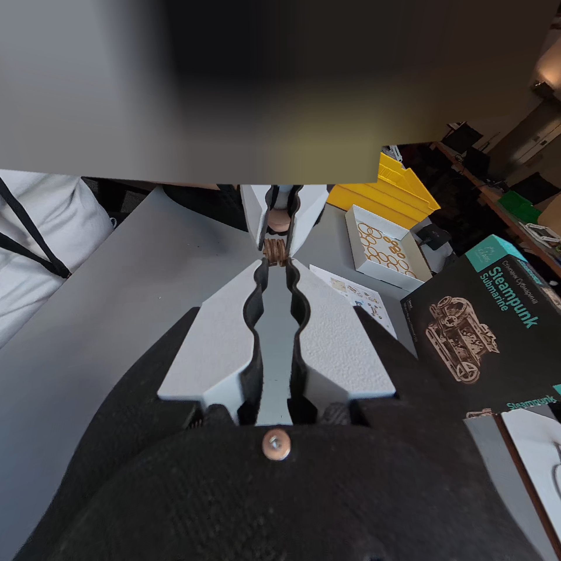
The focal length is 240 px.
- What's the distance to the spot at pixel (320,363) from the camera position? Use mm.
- Approximately 72 mm.
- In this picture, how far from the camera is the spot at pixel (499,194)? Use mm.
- Depth: 2032 mm.
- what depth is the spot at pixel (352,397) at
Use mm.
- 63 mm, roughly.
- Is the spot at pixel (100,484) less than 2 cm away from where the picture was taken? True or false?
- false
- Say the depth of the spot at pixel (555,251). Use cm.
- The spot at pixel (555,251) sits about 153 cm away.
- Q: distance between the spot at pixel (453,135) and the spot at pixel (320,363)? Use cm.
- Approximately 535 cm.
